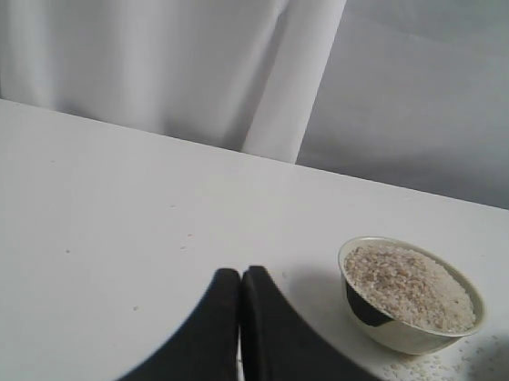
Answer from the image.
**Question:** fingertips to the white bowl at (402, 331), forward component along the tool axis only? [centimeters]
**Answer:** 18 cm

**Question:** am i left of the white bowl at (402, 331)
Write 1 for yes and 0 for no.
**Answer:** 1

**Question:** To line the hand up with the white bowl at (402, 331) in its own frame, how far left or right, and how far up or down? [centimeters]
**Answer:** right: 12 cm; down: 14 cm

